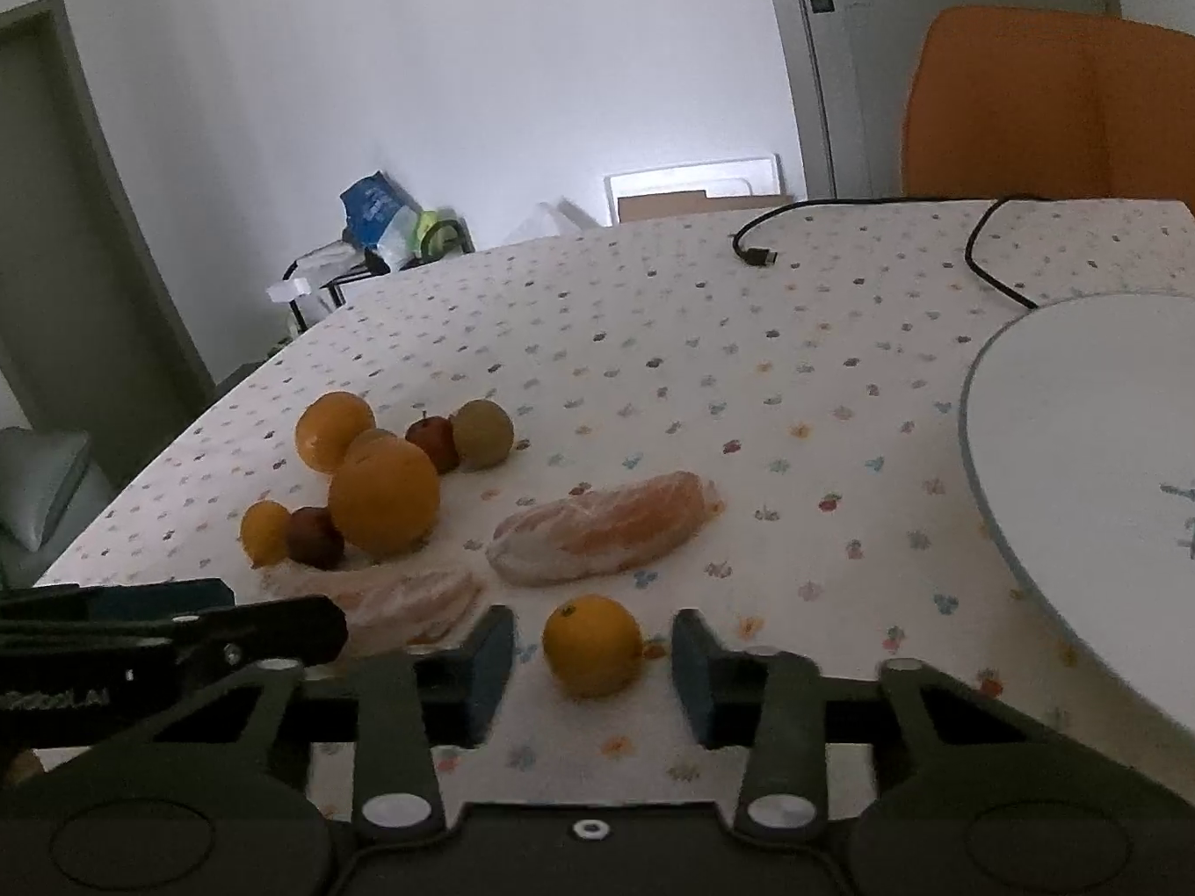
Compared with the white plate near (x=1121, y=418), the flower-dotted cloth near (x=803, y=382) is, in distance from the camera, farther.
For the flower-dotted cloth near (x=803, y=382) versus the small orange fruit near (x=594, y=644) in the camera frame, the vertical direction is up.
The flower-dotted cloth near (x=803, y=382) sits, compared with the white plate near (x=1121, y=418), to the left in the photo.
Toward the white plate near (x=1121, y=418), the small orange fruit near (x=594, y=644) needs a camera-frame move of 17.7 centimeters to the right, 5.9 centimeters up and 1.2 centimeters forward.
